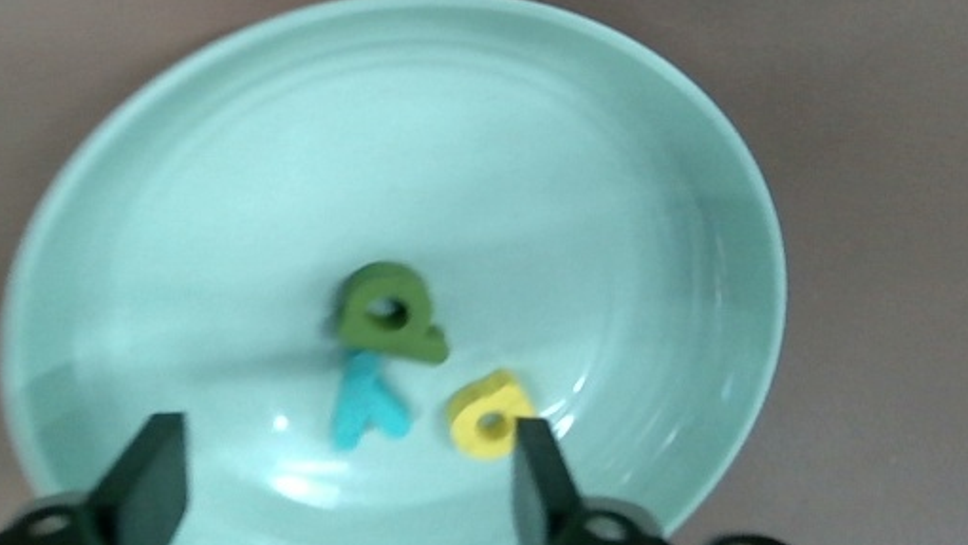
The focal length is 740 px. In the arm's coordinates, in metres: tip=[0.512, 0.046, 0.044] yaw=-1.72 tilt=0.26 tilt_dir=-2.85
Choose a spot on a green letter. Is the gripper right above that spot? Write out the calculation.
Green letter: pixel (390, 312)
Going straight down, the gripper lands at: (345, 348)
Offset right in the picture ≈ 0.013 m
Offset up in the picture ≈ 0.008 m
Picture right, in the arm's axes = (cos(yaw), sin(yaw)) = (cos(-1.72), sin(-1.72)) = (-0.149, -0.989)
Picture up, in the arm's axes = (-sin(yaw), cos(yaw)) = (0.989, -0.149)
Move = offset right · picture right + offset up · picture up = 0.013 · (-0.149, -0.989) + 0.008 · (0.989, -0.149) = (0.006, -0.014) m
Goal = tip + move = (0.512, 0.046) + (0.006, -0.014) = (0.518, 0.032) m
Distance to move = √(0.006² + (-0.014)²) = 0.015 m
Lined up (within 0.02 m)? 0.015 < 0.02, so yes
